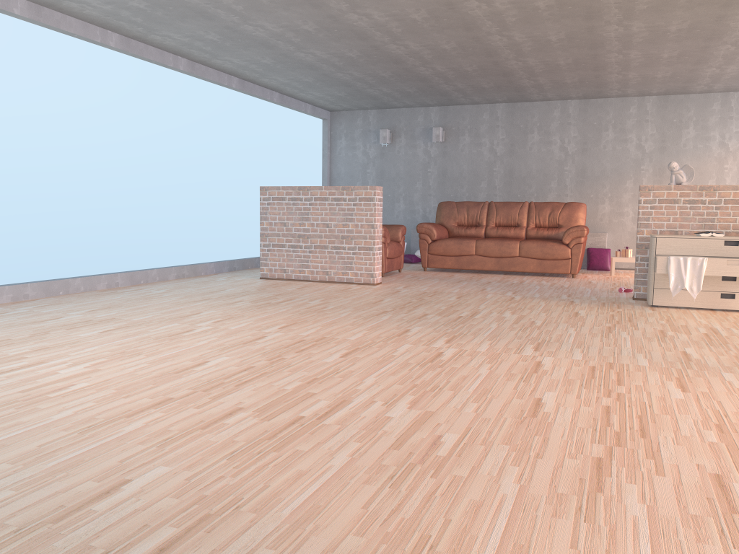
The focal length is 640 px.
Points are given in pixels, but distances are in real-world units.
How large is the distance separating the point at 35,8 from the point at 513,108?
21.7 ft

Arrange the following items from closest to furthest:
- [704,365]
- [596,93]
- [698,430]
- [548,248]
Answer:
[698,430] < [704,365] < [548,248] < [596,93]

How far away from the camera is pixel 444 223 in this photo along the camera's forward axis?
30.1 ft

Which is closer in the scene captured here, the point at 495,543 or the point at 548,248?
the point at 495,543

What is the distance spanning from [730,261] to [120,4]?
212 inches

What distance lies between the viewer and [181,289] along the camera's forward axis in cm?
626

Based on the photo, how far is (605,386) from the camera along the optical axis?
9.49 ft

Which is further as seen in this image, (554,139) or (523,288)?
(554,139)

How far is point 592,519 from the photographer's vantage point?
1.62 meters

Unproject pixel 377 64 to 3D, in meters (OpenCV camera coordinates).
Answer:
(0.10, -2.44, 7.34)

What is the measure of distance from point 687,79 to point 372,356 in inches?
261

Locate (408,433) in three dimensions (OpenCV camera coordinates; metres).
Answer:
(0.13, 0.55, 2.24)

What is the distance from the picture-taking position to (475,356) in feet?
11.4

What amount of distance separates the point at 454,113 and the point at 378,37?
402 cm

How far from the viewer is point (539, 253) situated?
8.04 metres

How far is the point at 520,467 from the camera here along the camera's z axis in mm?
1942

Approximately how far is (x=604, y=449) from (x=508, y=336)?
196 centimetres

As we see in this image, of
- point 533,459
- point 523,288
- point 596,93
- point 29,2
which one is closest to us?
point 533,459

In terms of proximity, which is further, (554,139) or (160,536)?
(554,139)

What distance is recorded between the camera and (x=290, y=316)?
4.73 metres

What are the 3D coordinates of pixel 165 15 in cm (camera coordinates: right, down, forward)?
(-179, -229, 561)

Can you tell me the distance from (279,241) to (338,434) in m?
5.18

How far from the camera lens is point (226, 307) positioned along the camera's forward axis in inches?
202
